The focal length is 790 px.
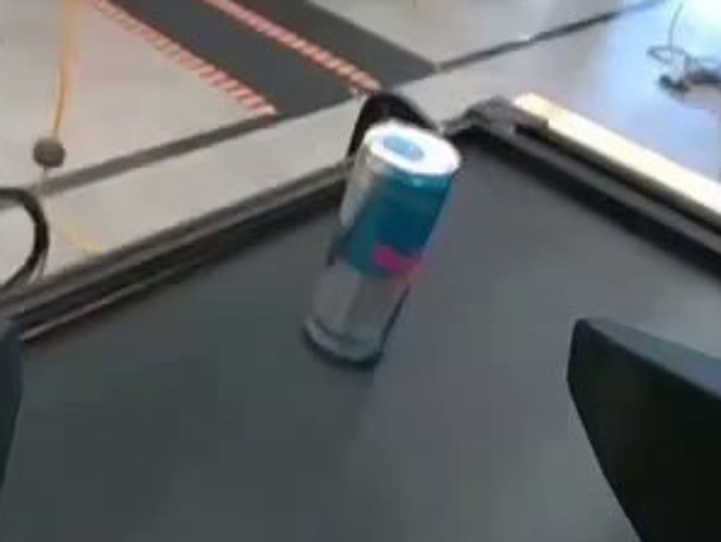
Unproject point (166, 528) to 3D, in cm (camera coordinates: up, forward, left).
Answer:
(-12.0, 36.3, 9.1)

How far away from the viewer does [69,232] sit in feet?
6.122

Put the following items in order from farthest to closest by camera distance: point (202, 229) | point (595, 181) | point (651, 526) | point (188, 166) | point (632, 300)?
point (188, 166) > point (595, 181) > point (632, 300) > point (202, 229) > point (651, 526)

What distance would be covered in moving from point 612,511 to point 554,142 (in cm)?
43.7

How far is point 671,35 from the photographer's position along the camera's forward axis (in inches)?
172.59

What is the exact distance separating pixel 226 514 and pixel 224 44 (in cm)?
285.8

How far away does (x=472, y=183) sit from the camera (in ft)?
2.371

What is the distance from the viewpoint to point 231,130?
2492 millimetres

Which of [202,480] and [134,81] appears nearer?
[202,480]

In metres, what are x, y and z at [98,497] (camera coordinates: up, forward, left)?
(-0.108, 0.365, 0.125)

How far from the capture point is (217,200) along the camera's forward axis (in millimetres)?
2152

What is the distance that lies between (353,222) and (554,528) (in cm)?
18.9

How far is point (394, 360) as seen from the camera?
1.653 feet

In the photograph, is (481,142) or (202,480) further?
(481,142)

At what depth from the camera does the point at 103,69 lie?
2.598m

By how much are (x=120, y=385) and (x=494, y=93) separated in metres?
3.043

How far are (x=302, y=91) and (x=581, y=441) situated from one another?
8.159 feet

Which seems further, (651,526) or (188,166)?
(188,166)

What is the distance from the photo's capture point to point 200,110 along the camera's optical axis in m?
2.533

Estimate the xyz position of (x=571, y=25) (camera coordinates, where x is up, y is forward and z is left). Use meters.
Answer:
(1.297, 4.309, -1.090)

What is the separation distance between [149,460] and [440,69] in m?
3.131

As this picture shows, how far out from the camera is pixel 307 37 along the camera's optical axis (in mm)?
3272

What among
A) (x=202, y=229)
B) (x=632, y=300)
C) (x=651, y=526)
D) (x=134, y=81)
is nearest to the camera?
(x=651, y=526)
